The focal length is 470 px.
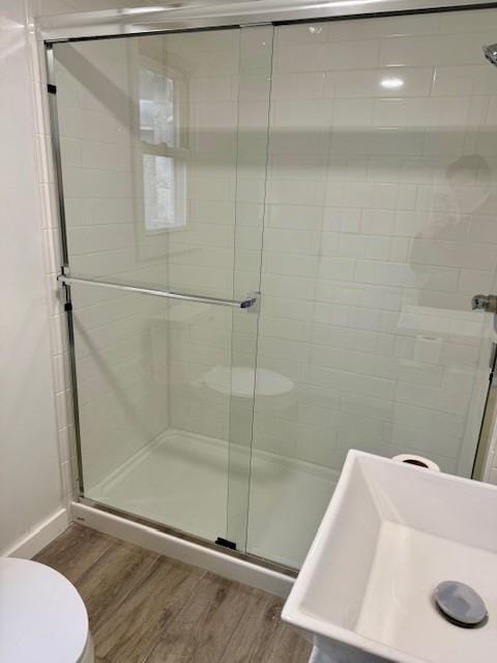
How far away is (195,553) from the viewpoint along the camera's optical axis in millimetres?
1821

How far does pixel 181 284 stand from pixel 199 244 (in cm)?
22

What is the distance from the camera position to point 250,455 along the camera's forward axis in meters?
2.09

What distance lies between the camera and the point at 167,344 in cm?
240

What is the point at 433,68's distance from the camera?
183 cm

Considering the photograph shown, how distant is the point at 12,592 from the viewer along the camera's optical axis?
1162 millimetres

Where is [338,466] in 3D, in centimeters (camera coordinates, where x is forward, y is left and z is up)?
(230, -43, -66)

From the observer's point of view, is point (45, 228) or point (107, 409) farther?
point (107, 409)

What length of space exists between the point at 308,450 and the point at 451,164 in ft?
4.70

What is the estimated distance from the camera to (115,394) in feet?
7.25

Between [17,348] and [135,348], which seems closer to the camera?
[17,348]

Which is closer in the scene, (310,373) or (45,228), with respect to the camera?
(45,228)

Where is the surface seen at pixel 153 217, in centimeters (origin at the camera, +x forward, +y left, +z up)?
(228, 46, 55)

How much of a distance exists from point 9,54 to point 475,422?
6.26 feet

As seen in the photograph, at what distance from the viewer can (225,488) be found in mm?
2109

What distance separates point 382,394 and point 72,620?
1.54m

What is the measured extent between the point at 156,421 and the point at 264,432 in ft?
1.87

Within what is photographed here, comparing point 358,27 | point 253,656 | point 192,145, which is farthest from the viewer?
point 192,145

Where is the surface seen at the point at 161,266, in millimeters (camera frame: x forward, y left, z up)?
(2295, 424, 314)

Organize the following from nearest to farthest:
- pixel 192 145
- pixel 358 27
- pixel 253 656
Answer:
pixel 253 656
pixel 358 27
pixel 192 145

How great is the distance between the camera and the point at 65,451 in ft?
6.44

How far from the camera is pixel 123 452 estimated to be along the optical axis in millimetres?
2279

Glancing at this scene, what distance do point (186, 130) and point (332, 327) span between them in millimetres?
1163
